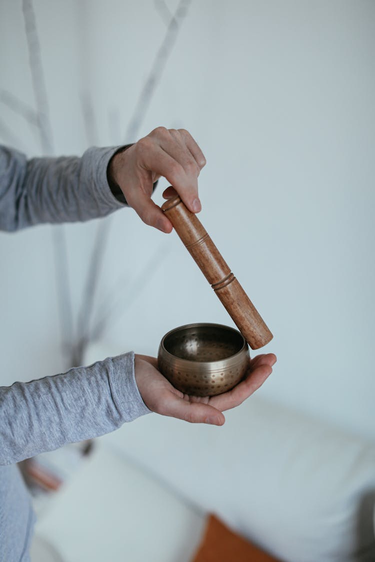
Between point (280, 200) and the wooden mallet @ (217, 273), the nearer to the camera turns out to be the wooden mallet @ (217, 273).
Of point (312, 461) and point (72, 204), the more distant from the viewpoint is point (312, 461).
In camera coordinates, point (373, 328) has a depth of 957 mm.
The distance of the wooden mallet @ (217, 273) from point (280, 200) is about 354 mm.
